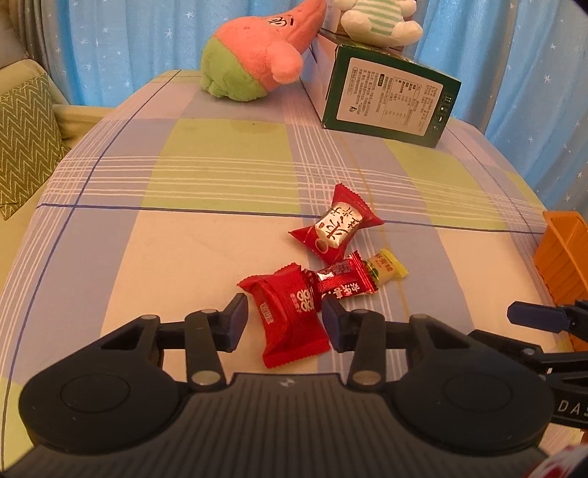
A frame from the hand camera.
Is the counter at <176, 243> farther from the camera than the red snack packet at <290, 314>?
Yes.
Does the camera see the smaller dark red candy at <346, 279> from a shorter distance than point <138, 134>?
Yes.
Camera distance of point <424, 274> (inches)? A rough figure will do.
9 in, roughly.
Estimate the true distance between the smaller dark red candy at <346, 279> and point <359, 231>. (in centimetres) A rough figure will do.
Somewhere around 7 cm.
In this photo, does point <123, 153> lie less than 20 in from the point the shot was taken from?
Yes.
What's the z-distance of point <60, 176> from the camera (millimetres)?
Maybe 233 mm.
